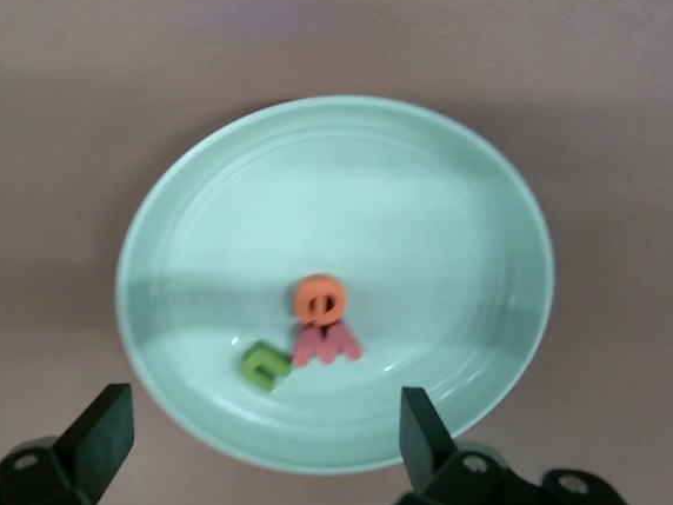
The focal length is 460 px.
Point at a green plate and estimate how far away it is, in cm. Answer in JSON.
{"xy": [374, 193], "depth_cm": 21.1}
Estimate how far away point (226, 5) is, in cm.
18.5
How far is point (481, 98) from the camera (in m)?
0.202
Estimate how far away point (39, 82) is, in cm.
19.4
